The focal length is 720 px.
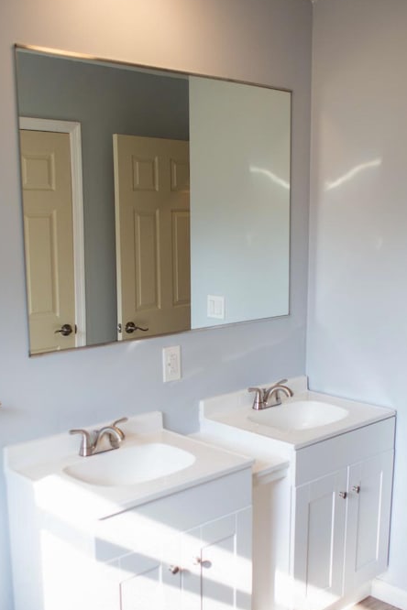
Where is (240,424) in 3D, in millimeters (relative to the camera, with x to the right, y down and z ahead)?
(134, 432, 2557)

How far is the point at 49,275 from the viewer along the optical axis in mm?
2141

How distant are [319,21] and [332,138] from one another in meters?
0.45

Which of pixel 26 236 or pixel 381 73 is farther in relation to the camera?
pixel 381 73

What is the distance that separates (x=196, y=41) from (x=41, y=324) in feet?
3.61

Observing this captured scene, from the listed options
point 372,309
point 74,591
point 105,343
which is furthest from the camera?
point 372,309

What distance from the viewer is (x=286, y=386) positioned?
9.47 ft

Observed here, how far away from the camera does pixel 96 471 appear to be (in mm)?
2146

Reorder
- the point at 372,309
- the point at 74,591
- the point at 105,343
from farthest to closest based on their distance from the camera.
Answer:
the point at 372,309 → the point at 105,343 → the point at 74,591

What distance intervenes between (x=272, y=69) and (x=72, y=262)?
113 centimetres

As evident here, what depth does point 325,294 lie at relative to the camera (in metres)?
2.93

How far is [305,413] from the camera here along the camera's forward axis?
2.85 metres

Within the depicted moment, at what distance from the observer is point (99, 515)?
1779 mm

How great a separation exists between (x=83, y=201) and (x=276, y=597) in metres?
1.46

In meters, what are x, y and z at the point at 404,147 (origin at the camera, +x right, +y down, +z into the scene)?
(0.72, -0.56, 2.60)

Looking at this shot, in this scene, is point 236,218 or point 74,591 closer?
point 74,591

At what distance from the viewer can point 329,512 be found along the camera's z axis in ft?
8.16

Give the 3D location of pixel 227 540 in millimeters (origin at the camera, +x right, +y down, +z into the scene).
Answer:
(73, 709, 2106)

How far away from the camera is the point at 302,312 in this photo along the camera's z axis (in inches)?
117

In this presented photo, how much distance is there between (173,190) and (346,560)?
4.85 ft

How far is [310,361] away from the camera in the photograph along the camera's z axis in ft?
9.89

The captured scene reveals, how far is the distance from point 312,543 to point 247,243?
3.77ft

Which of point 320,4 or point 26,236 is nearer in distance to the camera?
point 26,236
